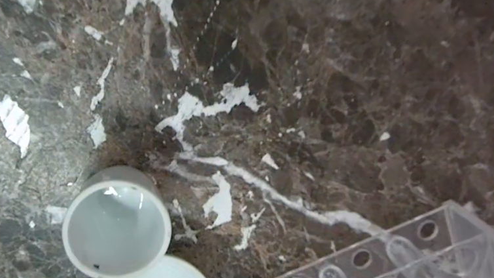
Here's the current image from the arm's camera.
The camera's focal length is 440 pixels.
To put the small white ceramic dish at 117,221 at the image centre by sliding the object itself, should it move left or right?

right

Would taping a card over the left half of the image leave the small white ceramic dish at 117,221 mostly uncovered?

no

